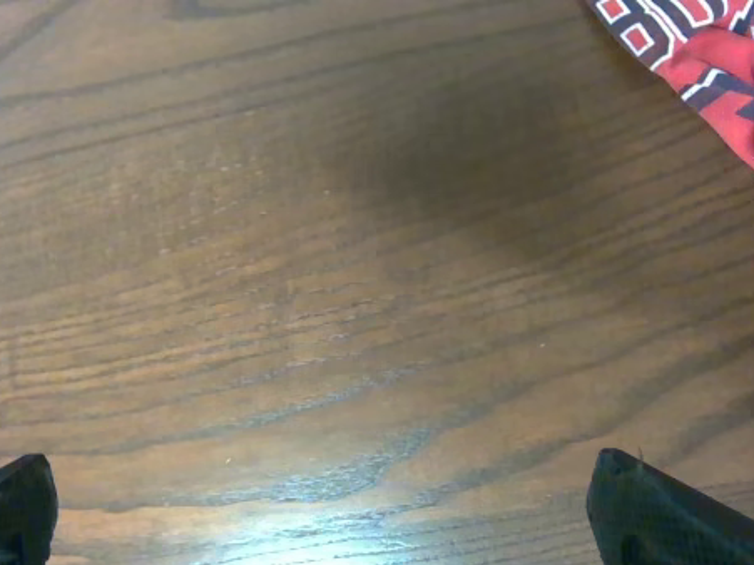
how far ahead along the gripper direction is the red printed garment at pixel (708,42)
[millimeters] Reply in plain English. Counting only the direction the gripper points, the red printed garment is ahead of the jaw tips by 147 mm.
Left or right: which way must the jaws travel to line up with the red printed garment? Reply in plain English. The red printed garment is positioned to the gripper's right.
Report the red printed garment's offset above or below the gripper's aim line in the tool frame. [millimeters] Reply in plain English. From the hand camera's perspective, the red printed garment is offset from the gripper centerline by 75 mm up.
